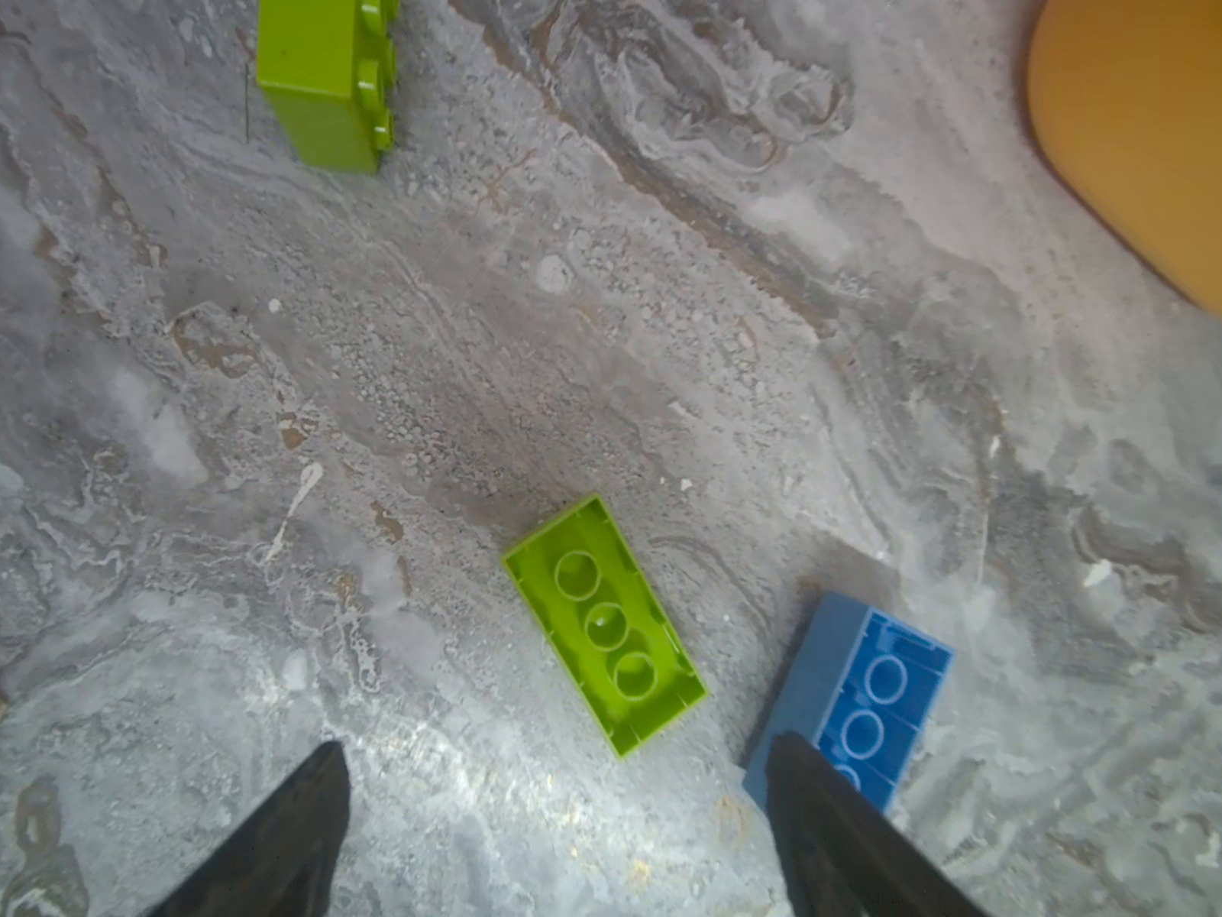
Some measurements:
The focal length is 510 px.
Q: The blue lego at (x=865, y=676) is fixed in place; which horizontal direction should the lime green lego at (x=580, y=581) be shifted to reach it?
A: left B: right
A: B
Q: Does the lime green lego at (x=580, y=581) measure wider than 1.6 centimeters?
A: Yes B: No
A: A
